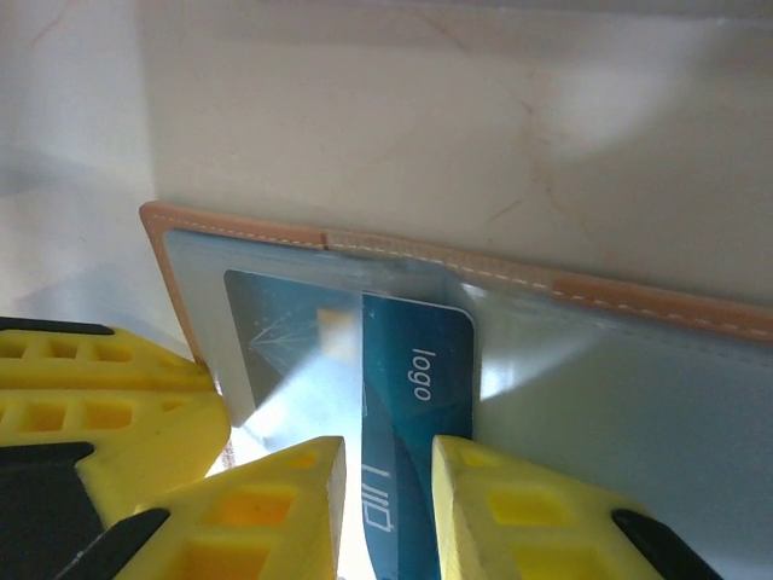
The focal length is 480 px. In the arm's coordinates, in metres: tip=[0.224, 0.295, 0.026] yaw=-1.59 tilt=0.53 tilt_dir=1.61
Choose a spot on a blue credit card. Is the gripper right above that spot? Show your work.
Blue credit card: at (417, 364)
Spot straight below the gripper: (401, 446)
Gap right in the picture ~ 0.002 m
Gap up in the picture ~ 0.020 m
Picture right, in the arm's axes = (cos(yaw), sin(yaw)) = (cos(-1.59), sin(-1.59)) = (-0.019, -1.000)
Picture up, in the arm's axes = (-sin(yaw), cos(yaw)) = (1.000, -0.019)
Move = gap right * picture right + gap up * picture up = 0.002 * (-0.019, -1.000) + 0.020 * (1.000, -0.019) = (0.020, -0.002) m
Goal = tip + move = (0.224, 0.295) + (0.020, -0.002) = (0.244, 0.293) m
Distance to move = sqrt(0.020**2 + (-0.002)**2) = 0.02010 m
Lined up (within 0.02 m)? 0.02010 >= 0.02, so no
